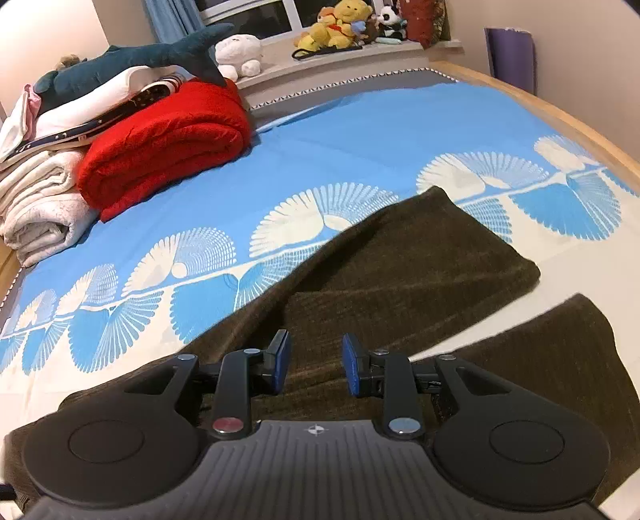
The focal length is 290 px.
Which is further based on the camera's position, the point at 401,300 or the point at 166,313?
the point at 166,313

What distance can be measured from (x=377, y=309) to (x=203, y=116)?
678 millimetres

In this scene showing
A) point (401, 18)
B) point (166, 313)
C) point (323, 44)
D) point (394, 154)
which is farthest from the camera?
point (323, 44)

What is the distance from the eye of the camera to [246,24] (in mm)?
1464

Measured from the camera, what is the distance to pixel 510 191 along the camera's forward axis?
0.433 m

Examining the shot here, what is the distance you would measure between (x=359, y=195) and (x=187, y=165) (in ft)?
1.793

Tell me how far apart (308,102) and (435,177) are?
0.722 meters

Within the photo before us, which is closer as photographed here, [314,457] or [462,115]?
[314,457]

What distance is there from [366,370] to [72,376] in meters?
0.599

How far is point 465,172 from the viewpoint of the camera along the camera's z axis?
0.498 metres

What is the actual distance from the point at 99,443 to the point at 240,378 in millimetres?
44

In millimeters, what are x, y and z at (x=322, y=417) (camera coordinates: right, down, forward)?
(6, 152, 282)

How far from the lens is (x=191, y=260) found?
53.1cm

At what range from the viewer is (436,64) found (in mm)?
1009

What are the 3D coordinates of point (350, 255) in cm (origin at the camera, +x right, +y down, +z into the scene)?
(4.9, -2.1, 43.1)

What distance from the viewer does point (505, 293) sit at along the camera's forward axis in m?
0.314

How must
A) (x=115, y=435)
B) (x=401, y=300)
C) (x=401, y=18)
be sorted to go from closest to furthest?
1. (x=115, y=435)
2. (x=401, y=300)
3. (x=401, y=18)

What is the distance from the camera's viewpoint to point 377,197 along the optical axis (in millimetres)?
510

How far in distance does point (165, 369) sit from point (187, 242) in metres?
0.552

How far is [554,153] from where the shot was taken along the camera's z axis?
0.461m

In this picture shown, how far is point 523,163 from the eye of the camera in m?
0.468

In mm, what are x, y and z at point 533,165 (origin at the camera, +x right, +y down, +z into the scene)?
(435, -210, 457)

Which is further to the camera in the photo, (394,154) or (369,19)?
(369,19)
